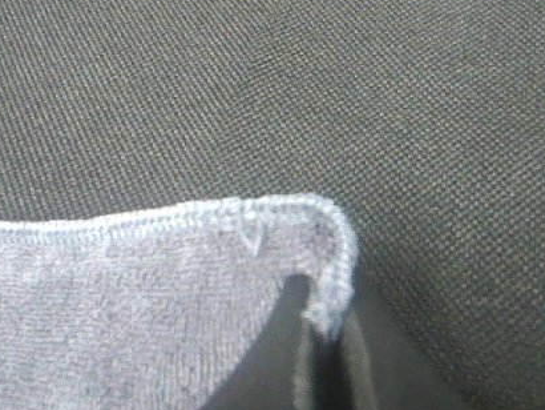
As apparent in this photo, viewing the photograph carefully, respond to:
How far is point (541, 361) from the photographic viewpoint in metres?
0.137

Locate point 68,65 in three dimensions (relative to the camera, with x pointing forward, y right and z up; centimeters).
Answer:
(19.4, -5.8, 4.0)

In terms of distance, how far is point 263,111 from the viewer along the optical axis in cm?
17.5

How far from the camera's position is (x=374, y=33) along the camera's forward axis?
0.181m

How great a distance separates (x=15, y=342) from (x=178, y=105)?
0.069 meters

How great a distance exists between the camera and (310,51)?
0.182 meters

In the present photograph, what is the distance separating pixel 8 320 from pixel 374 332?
0.104 metres

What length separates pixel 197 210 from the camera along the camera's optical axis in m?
0.161

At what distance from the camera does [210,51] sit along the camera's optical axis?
0.616ft

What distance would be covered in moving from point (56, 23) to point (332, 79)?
88 mm

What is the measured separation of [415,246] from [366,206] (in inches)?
0.60

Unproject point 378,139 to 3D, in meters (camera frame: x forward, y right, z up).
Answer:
(0.165, 0.027, 0.017)

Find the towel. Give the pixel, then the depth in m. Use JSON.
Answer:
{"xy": [59, 346], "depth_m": 0.159}

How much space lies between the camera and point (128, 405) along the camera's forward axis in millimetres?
150

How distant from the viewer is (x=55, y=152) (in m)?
0.182

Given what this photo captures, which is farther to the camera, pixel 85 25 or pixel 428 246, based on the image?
pixel 85 25
